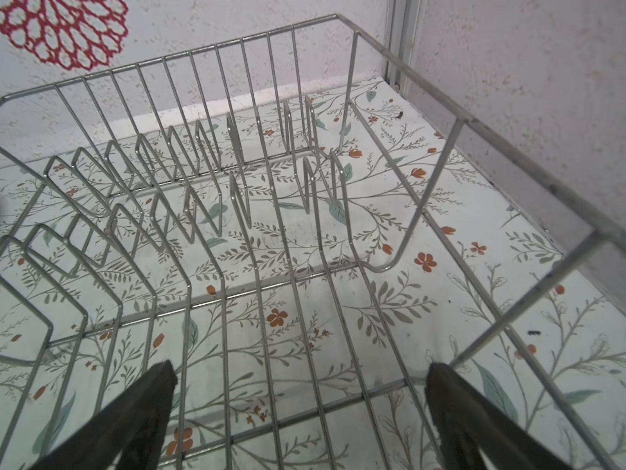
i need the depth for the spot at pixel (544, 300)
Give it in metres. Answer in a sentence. Seen from the camera, the spot at pixel (544, 300) lies at a depth of 0.199 meters.
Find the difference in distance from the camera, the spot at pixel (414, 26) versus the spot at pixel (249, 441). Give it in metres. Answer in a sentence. Relative to the spot at pixel (249, 441), the spot at pixel (414, 26) is further back by 0.235 meters.
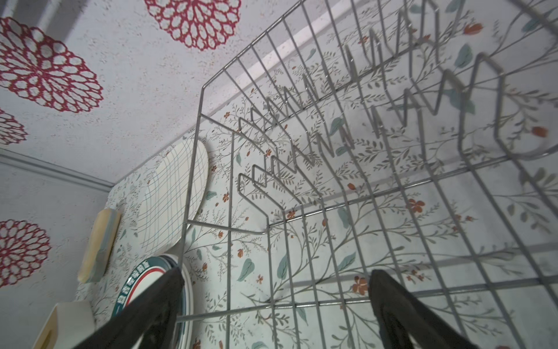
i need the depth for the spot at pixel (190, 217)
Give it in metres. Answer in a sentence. Seen from the camera, the spot at pixel (190, 217) lies at a depth of 0.390 meters.
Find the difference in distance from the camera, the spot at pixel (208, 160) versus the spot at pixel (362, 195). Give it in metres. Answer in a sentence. Relative to the spot at pixel (362, 195), the spot at pixel (208, 160) is further back by 0.188 meters.
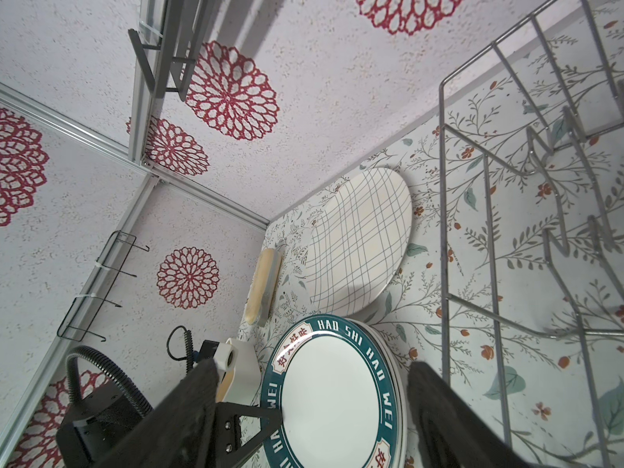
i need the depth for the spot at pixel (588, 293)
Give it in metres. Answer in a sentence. Seen from the camera, the spot at pixel (588, 293) lies at a depth of 0.210 meters.
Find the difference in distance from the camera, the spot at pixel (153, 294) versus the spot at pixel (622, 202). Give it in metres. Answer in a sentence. Relative to the spot at pixel (622, 202), the spot at pixel (153, 294) is further back by 0.502 meters.
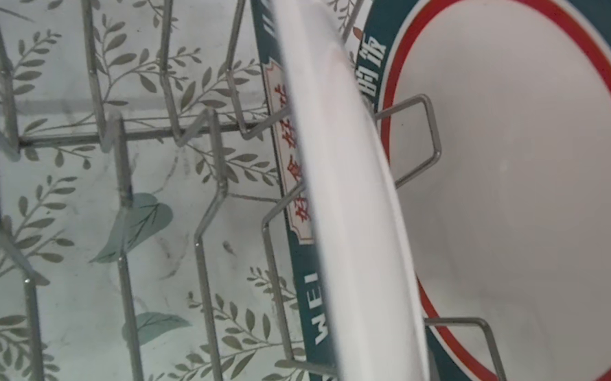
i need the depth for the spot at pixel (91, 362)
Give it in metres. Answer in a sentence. Seen from the camera, the spot at pixel (91, 362) lies at a depth of 0.203 meters.
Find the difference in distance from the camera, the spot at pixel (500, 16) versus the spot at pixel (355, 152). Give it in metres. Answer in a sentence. Relative to the spot at pixel (355, 152), the spot at pixel (500, 16) is further back by 0.046 meters.
